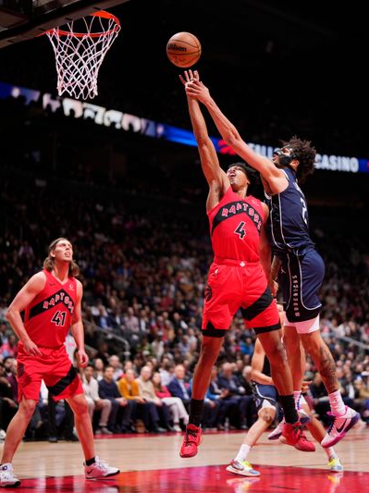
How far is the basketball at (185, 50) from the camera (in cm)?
582.8
